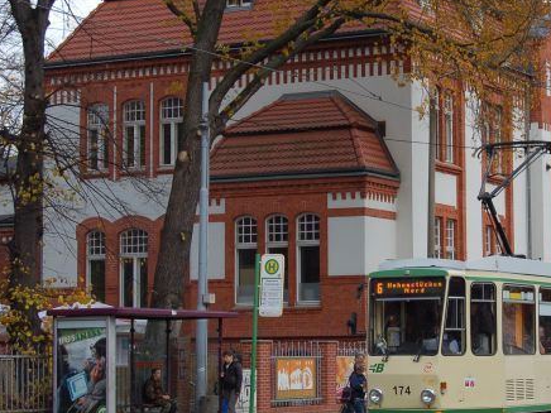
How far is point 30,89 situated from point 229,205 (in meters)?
11.7

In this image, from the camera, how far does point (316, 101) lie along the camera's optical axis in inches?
1615

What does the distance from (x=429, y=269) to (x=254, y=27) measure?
2190 centimetres

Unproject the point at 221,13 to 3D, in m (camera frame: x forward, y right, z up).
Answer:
(32.13, -1.24, 4.49)

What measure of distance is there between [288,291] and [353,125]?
5.21m

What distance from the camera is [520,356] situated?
23077 millimetres

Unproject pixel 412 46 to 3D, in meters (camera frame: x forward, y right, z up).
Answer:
(31.32, 3.13, 3.67)

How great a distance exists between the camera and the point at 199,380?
29.7 metres

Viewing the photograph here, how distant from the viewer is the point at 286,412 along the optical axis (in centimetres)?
3296

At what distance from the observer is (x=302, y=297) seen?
4003 centimetres

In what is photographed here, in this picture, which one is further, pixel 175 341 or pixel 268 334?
pixel 268 334

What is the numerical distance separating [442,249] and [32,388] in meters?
17.4

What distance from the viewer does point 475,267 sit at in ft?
74.3

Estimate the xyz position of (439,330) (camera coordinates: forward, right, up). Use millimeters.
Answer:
(22227, 2651, -2009)

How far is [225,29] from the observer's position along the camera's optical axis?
44.2 m

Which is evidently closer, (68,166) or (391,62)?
(68,166)

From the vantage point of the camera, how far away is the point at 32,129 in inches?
1181

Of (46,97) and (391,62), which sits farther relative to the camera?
(391,62)

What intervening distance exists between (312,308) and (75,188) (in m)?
11.3

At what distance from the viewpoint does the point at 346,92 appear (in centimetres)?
4150

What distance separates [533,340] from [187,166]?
34.6ft
